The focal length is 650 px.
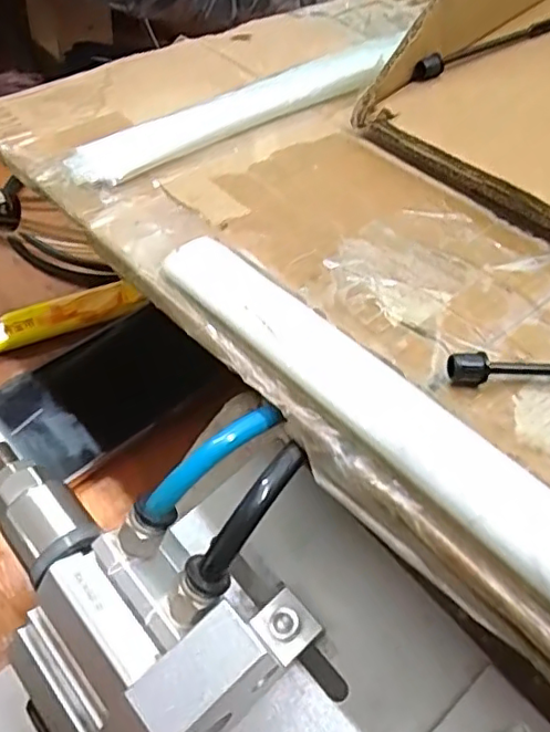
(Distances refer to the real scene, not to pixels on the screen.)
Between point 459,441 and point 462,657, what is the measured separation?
9.4cm

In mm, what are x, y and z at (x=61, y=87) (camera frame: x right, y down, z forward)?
(-121, -158, 361)

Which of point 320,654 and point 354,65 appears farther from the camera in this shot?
point 354,65

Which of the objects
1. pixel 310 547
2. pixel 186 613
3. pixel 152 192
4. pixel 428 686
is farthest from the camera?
pixel 152 192

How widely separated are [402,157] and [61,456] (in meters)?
0.231

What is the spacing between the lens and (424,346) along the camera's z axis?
0.780ft

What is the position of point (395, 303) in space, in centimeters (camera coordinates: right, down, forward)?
(4.6, -2.4, 25.1)

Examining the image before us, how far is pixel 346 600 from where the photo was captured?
0.836ft

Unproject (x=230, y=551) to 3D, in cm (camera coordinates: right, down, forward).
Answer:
(-1.4, 5.6, 20.0)

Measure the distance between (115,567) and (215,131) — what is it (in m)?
0.213

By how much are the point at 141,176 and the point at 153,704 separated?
21.7 cm

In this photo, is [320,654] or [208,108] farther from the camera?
[208,108]

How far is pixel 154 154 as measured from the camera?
30.4 centimetres

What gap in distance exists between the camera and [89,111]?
1.110 feet

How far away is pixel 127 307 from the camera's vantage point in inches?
16.40

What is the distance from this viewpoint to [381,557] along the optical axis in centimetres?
25.8

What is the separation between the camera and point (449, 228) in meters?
0.289

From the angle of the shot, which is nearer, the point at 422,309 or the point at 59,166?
the point at 422,309

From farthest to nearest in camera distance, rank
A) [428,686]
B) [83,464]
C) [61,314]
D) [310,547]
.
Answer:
[61,314] > [83,464] > [310,547] > [428,686]

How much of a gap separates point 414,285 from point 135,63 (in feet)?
0.799

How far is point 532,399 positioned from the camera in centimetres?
22.6

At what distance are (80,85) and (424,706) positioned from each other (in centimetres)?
34.8

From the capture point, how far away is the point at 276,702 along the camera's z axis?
241 mm
